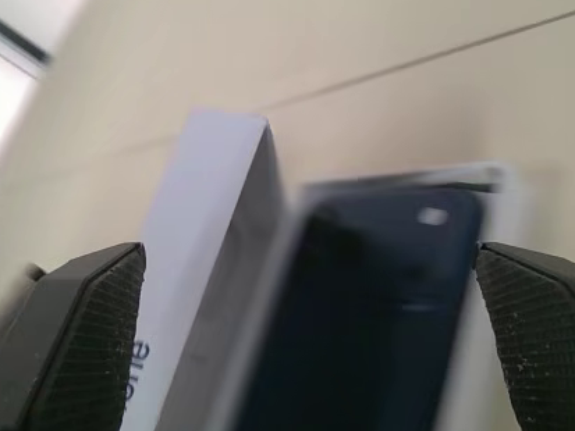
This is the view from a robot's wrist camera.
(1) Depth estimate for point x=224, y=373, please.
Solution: 20.6 cm.
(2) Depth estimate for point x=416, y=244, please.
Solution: 18.0 cm.
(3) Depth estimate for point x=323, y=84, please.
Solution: 30.1 cm.
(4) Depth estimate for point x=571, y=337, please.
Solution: 7.2 cm.
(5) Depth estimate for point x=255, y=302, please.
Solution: 21.8 cm.
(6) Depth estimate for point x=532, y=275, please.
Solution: 8.3 cm.
